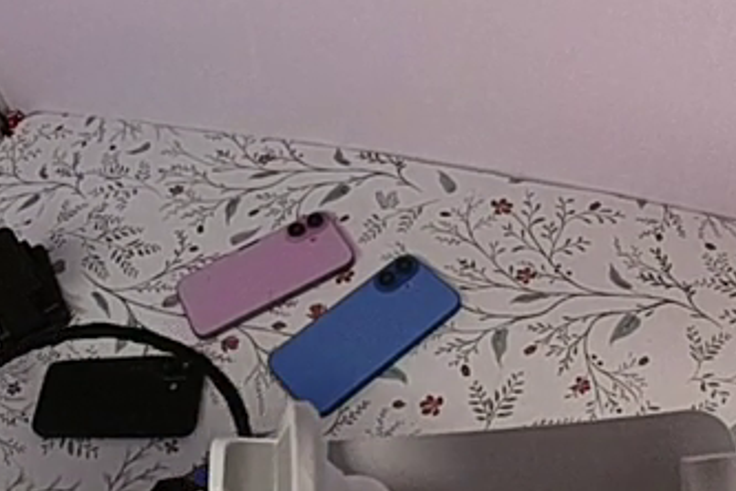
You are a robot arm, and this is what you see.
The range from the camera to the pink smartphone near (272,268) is 24.8 inches.
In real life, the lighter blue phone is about 5.7 inches long.
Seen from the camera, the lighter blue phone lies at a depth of 22.8 inches.
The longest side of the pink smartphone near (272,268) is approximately 5.8 inches.
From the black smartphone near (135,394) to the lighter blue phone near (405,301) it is 8.8 inches.
